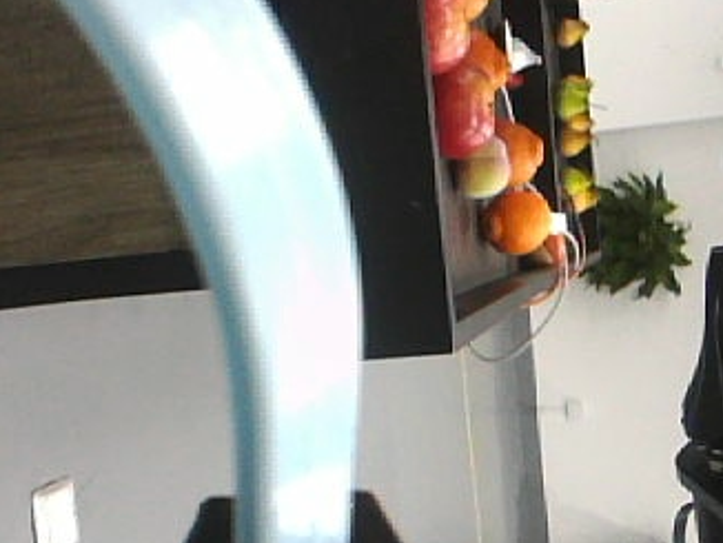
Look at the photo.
Query: Which of these two is further from the camera: the fruit display at pixel column 473, row 78, the handle at pixel column 269, row 253?
Result: The fruit display
Query: Tell me how far into the scene the spot at column 29, row 280 sits, measured from the camera. (in meters)
Result: 1.066 m
Query: How far off is the spot at column 528, row 198 from whoever took this picture, in meters?
Result: 1.580 m
Query: the depth at the spot at column 373, row 12, in meters?
Result: 0.925 m
